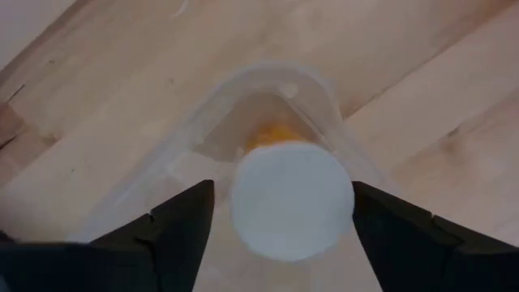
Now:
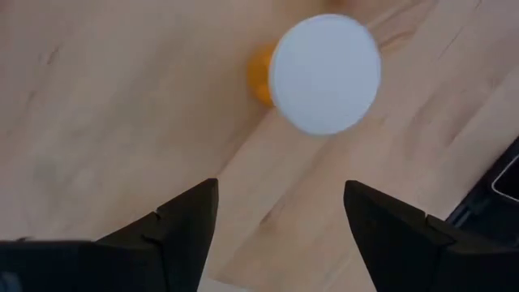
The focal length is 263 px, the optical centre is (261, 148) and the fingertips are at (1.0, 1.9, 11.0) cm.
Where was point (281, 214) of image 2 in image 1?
[469, 136]
